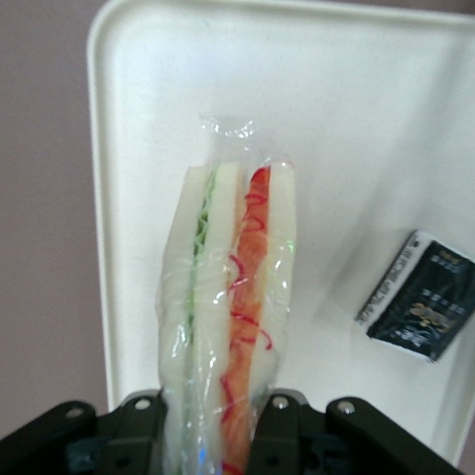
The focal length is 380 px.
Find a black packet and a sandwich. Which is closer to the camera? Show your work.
Black packet: pixel (429, 296), depth ≈ 22.6 cm
Sandwich: pixel (227, 328), depth ≈ 12.7 cm
Compare the depths: 12.7 < 22.6
Closer to the camera: sandwich
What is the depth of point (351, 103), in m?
0.217
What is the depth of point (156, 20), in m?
0.197
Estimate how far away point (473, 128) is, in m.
0.225
